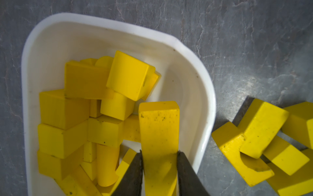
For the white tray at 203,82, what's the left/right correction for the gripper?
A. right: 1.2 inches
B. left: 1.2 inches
A

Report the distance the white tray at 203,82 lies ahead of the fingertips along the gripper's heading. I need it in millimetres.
8 millimetres

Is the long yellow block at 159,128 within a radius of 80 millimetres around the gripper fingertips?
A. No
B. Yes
B

